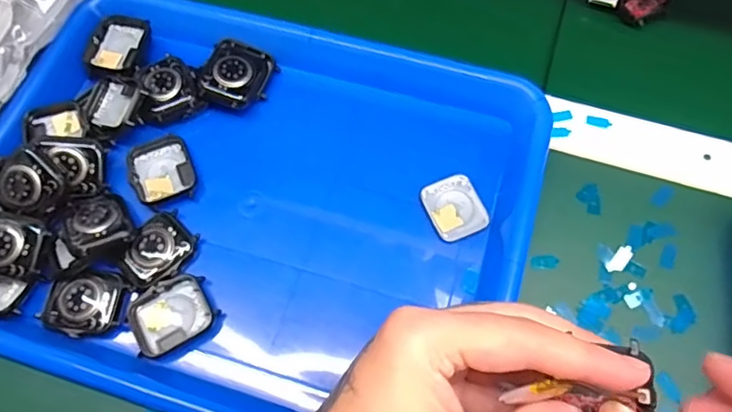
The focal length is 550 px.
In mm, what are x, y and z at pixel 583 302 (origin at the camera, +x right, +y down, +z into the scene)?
(128, 57, 321)

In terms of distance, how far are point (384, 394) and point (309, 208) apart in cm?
17.0

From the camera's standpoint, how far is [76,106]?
1.155 feet

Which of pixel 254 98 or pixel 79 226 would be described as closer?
pixel 79 226

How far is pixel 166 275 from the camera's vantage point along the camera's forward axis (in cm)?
31.9

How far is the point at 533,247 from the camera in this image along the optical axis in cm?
33.7

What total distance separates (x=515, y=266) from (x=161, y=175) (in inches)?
8.87

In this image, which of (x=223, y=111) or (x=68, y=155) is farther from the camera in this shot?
(x=223, y=111)

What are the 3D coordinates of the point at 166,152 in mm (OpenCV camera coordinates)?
(-129, -35, 355)

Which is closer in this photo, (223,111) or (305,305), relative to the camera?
(305,305)

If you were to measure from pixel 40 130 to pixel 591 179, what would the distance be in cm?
35.5

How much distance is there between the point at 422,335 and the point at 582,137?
22.7 centimetres

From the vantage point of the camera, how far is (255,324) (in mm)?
319

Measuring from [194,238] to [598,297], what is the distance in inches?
9.60

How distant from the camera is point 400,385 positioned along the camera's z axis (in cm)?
19.6

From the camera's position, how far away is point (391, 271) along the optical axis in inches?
12.98

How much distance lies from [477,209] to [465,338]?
0.493ft

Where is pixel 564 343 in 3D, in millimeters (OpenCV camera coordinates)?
(70, 48, 192)

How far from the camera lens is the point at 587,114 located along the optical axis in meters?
0.372

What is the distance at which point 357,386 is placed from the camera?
0.666 ft

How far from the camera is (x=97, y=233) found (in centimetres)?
31.3
